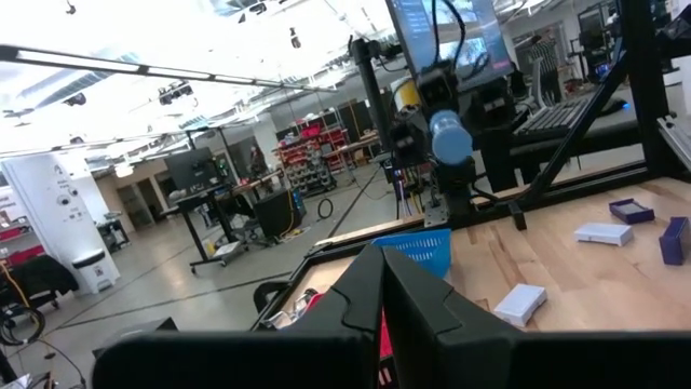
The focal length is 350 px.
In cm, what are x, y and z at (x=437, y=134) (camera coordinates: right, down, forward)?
(9.9, -7.0, 38.9)

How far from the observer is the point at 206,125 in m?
4.564

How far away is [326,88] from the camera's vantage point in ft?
14.722

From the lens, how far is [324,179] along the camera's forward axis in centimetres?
453.5

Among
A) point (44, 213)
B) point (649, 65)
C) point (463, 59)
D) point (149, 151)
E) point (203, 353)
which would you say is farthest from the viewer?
point (149, 151)

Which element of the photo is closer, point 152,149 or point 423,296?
point 423,296

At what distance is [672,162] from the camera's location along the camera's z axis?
574 millimetres

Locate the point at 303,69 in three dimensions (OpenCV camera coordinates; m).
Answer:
(-0.563, -1.608, 4.392)

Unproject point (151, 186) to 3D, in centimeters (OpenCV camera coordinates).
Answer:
(-271.0, -15.5, 478.6)

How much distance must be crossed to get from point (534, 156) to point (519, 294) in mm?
574

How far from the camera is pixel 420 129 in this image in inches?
21.67

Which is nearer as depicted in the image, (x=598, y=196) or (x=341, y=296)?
(x=341, y=296)

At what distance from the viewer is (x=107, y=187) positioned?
4.627 metres

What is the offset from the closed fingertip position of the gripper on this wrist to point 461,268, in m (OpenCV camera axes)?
(0.161, 0.088, 0.420)

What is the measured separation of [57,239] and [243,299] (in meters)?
2.535

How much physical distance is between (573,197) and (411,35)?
58.1 centimetres

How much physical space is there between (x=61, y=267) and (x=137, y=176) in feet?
4.943

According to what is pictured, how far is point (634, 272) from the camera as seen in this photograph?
1.271 feet

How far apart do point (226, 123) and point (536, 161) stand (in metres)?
4.348

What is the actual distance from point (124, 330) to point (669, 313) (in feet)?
9.730

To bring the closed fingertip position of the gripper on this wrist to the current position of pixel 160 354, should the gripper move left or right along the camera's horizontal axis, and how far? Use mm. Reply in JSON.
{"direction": "left", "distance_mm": 29}

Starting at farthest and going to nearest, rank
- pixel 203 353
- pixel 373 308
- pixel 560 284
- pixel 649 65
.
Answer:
pixel 649 65
pixel 560 284
pixel 373 308
pixel 203 353

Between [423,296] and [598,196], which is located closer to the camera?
[423,296]

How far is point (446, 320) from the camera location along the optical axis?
2.42 inches

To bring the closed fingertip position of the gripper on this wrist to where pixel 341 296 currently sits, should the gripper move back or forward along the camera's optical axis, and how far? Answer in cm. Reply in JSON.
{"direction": "back", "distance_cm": 3.9}

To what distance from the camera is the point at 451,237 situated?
65.2 centimetres

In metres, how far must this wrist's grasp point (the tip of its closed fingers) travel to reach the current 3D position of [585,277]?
0.412
